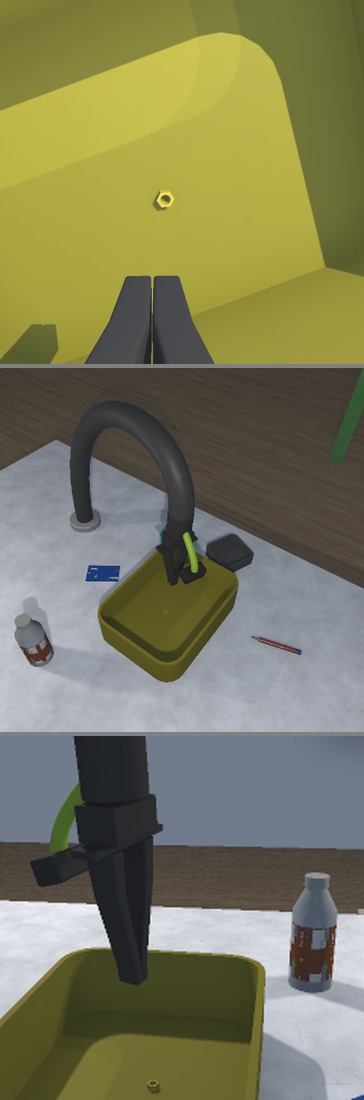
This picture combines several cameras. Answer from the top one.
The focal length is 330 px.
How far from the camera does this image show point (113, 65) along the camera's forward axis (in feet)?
0.599

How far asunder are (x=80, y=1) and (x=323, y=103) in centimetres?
15.3

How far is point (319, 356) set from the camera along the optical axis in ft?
0.582

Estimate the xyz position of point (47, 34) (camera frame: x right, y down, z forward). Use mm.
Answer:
(-73, -80, 173)

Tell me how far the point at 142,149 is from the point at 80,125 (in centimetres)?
4.0

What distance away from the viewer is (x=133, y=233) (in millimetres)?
211

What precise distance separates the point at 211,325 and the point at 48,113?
0.557 ft

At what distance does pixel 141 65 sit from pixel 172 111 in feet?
0.102

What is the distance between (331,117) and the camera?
0.692ft

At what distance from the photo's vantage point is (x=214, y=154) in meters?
0.205

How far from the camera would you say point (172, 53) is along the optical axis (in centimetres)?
18.6

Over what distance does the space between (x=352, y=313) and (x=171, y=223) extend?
11.8 cm

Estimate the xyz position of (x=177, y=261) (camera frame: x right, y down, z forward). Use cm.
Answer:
(-0.3, 5.3, 22.1)

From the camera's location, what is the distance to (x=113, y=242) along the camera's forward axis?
211mm

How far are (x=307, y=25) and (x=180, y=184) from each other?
4.66 inches

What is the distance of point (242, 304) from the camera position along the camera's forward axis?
22.9cm

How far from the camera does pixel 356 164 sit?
222mm

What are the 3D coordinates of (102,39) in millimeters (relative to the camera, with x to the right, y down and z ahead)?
(-44, -79, 178)
